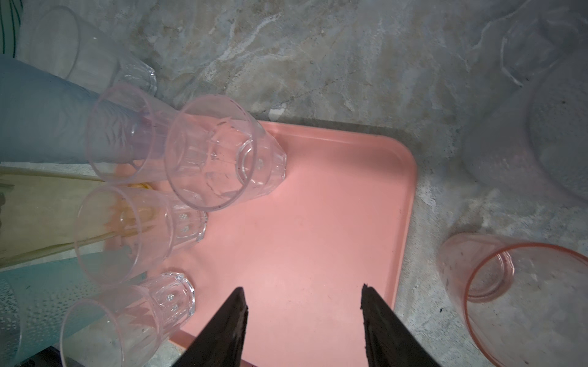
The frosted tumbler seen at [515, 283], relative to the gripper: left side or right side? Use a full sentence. Relative to the gripper, the frosted tumbler seen at [515, 283] is on the right.
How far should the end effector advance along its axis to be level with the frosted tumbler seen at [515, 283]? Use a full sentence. Ignoring sideways offset, the frosted tumbler seen at [515, 283] is ahead of the fingertips along the gripper's pointing direction by 0.061m.
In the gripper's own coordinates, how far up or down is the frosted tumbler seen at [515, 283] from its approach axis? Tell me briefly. Shift 0.066m down.
